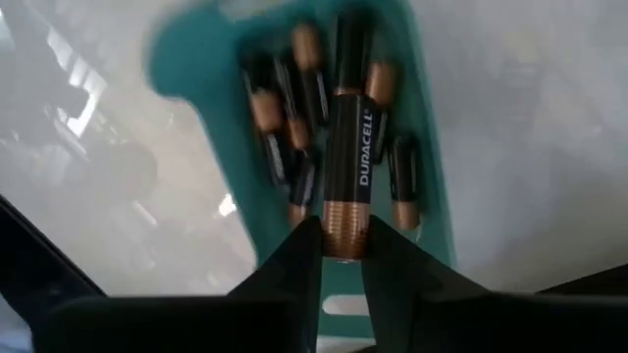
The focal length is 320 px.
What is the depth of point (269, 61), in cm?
15.9
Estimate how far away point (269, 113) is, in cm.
15.4
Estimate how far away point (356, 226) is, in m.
0.093
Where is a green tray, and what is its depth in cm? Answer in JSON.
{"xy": [201, 35], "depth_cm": 13.2}
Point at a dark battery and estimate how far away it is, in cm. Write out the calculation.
Pixel: (402, 148)
Edges: (390, 183), (416, 182)
Span in the image = sqrt((416 - 390)**2 + (183 - 182)**2) = 26 px
Physical span ~ 1.3 cm
Distance = focal length * physical span / span in the image = 320 * 1.3 / 26 = 16.0 cm
